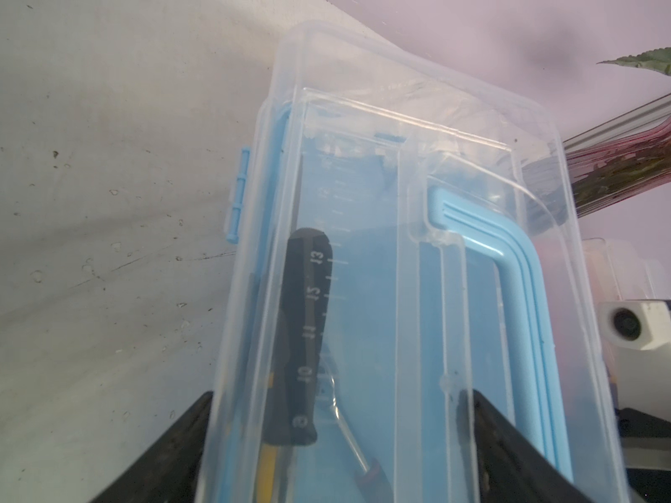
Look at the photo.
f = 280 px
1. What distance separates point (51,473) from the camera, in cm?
roughly 12.9 cm
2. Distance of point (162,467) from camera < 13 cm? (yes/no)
yes
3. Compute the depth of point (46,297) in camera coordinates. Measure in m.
roughly 0.138 m
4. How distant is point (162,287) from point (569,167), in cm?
roughly 48.6 cm
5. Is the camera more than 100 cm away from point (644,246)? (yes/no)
no
